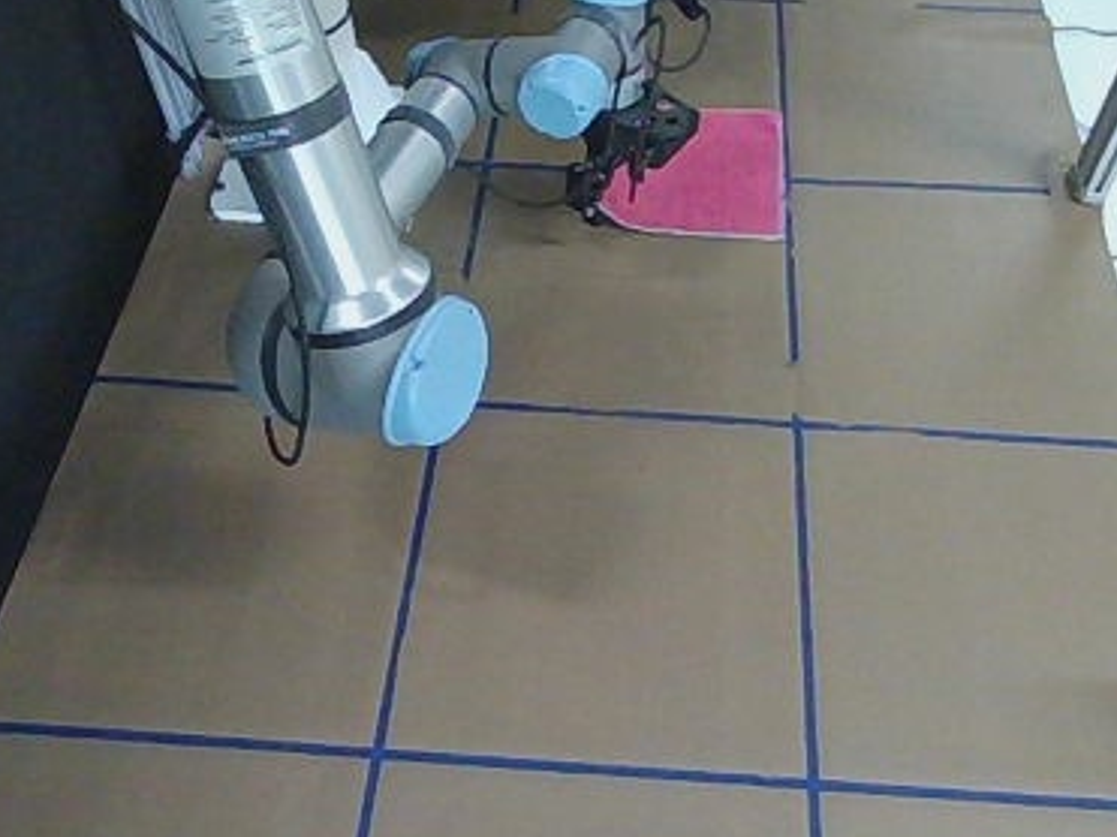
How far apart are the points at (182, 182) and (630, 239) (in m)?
0.596
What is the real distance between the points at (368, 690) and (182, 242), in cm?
66.7
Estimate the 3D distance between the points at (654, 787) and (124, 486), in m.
0.645
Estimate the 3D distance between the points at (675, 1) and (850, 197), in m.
0.337
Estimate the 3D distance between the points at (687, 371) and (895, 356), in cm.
24.6
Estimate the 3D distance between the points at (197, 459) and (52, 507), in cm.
15.3
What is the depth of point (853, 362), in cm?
128.7
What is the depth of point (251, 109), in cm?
70.7
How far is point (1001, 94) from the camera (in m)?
1.568
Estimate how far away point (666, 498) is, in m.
1.180
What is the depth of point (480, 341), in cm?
86.9
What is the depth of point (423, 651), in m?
1.081
